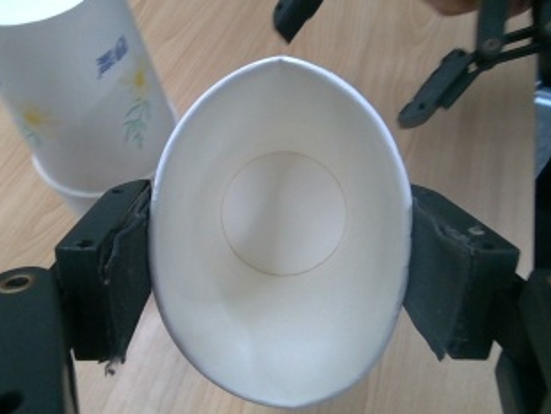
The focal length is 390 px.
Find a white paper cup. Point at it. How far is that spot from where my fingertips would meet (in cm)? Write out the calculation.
Where the fingertips would meet: pixel (278, 238), depth ≈ 11.4 cm
White paper cup: pixel (57, 48), depth ≈ 12.0 cm
Ahead = object depth - fingertip depth = 12.0 - 11.4 = 0.6 cm
Right of the fingertips ≈ -6.8 cm
Down from the fingertips ≈ -5.9 cm
Straight-line distance = √(ahead² + right² + down²) = √(0.6² + (-6.8)² + (-5.9)²) = 9.0 cm
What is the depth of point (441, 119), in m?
0.318
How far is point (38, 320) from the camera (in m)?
0.061
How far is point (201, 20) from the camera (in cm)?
38.2
